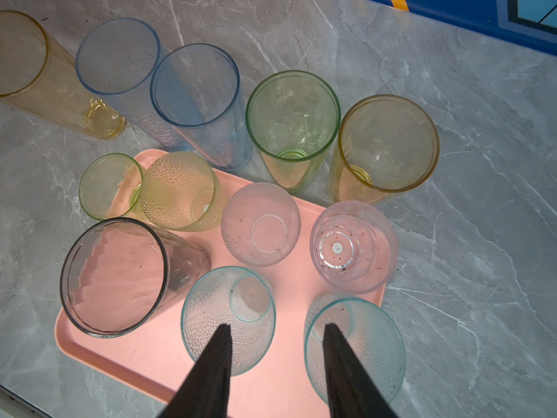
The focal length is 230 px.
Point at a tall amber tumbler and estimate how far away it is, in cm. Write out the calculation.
Location: (21, 70)
Edge pixels: (31, 112), (59, 44)
Apparent size = sqrt((59 - 31)^2 + (112 - 44)^2) = 74 px
Real size: about 7.6 cm
Distance = focal length * real size / apparent size = 230 * 7.6 / 74 = 23.6 cm
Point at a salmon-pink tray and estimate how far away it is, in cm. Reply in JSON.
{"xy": [146, 359], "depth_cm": 29.6}
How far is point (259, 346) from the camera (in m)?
0.189
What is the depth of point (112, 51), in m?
0.250
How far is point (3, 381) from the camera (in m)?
0.300
